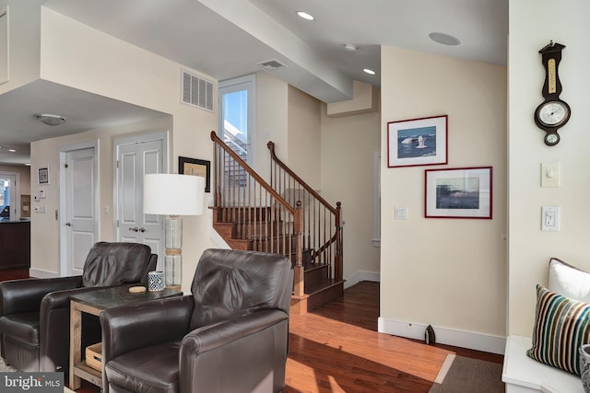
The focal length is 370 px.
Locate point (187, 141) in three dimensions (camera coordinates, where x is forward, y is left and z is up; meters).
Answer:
(4.32, 1.27, 0.65)

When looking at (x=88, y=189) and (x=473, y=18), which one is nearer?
(x=473, y=18)

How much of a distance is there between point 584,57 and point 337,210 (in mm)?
3489

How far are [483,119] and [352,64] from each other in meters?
1.93

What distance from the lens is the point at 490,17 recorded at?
2498mm

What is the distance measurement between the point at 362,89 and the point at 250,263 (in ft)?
13.0

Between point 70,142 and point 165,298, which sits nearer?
point 165,298

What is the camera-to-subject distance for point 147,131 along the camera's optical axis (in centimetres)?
444

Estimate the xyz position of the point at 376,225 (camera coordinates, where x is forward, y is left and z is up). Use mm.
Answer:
(5758, -1286, -465)

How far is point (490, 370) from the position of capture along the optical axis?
278 cm

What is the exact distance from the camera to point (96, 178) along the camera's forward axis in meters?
5.02

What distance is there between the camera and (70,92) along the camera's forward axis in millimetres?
3410

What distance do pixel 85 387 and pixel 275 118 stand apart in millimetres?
4130

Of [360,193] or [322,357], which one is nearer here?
[322,357]

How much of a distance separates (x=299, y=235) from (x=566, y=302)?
268cm

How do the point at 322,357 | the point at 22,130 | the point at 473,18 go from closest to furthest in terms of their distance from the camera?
the point at 473,18 < the point at 322,357 < the point at 22,130

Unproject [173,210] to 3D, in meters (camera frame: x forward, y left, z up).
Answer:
(2.64, 0.88, -0.10)

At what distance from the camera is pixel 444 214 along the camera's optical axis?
3.35 metres

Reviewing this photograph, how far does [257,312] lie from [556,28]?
7.70ft

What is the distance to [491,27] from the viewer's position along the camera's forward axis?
261 centimetres

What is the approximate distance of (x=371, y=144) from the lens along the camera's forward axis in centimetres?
584

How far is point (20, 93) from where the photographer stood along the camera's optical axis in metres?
3.47

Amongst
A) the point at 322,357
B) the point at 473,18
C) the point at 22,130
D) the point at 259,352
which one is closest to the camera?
the point at 259,352
